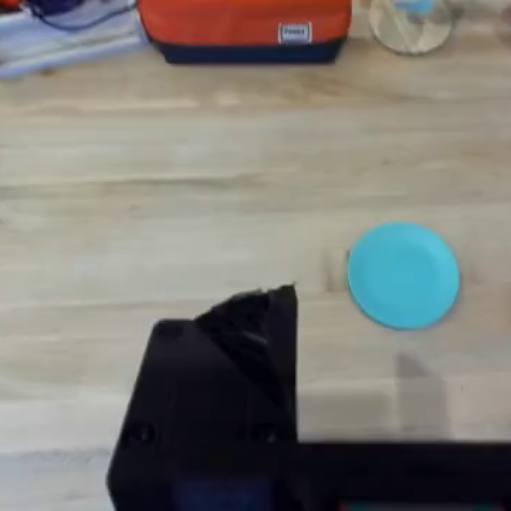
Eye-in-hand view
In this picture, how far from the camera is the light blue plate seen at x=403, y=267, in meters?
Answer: 0.536 m.
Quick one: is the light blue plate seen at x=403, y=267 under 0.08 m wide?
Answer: No.
